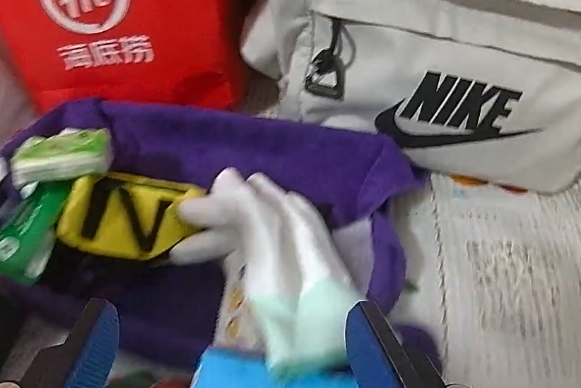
Carrying the yellow pouch to the grey Nike bag near <488, 60> means a horizontal move to the right in the frame.
In image terms, the vertical direction the yellow pouch must move to reach the grey Nike bag near <488, 60> is up.
